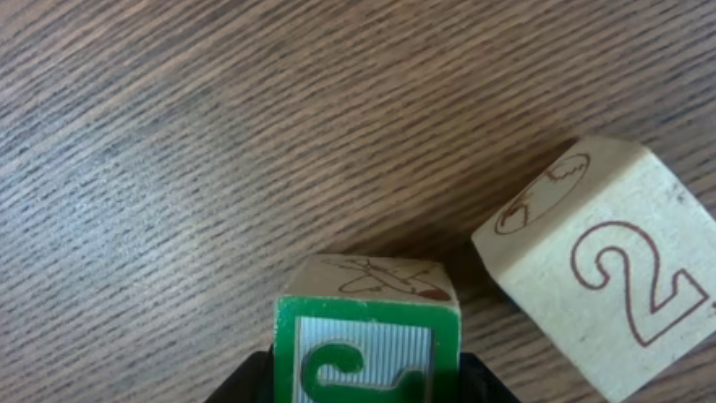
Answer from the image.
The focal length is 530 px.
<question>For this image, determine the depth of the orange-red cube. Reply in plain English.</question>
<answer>I can't answer that: there isn't an orange-red cube in the photo.</answer>
